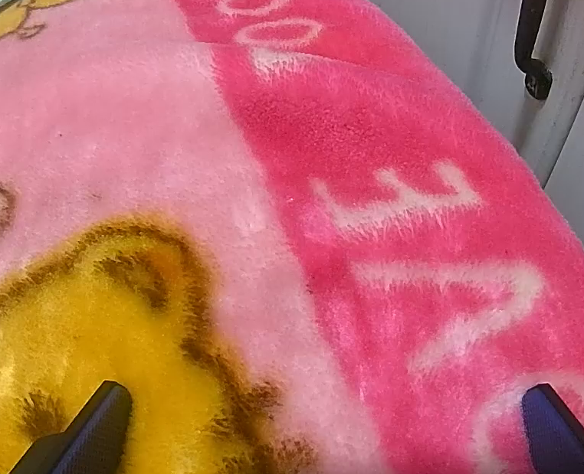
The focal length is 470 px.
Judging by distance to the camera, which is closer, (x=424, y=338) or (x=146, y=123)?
(x=424, y=338)

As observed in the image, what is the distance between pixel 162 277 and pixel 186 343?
0.071ft

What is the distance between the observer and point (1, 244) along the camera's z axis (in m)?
0.138

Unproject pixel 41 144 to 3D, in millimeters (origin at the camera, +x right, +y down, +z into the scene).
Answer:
(-100, -38, 167)

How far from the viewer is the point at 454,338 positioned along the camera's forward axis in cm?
10.9

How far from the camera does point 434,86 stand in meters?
0.169

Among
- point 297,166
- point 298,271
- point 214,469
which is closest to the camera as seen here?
point 214,469

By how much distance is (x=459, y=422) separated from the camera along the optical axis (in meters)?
0.096

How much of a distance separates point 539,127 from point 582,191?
1.84 inches

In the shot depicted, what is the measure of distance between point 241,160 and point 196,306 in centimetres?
5.3

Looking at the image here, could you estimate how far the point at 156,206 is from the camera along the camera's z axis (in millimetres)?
141

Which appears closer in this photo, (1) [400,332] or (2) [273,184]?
(1) [400,332]

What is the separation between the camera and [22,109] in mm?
186

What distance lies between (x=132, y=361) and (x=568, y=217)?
0.240m

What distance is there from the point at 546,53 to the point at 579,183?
0.074 m

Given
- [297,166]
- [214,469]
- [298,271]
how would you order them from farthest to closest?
[297,166] > [298,271] > [214,469]

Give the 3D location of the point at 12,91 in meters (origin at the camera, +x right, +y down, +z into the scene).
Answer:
(-0.141, -0.074, 0.199)

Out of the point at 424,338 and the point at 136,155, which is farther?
the point at 136,155

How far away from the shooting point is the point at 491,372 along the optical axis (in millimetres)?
103

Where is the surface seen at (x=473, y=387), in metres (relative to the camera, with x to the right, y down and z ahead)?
(0.042, 0.035, 0.101)

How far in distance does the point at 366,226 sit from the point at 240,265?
0.121 feet

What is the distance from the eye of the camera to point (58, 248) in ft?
0.442

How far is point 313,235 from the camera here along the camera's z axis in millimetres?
130
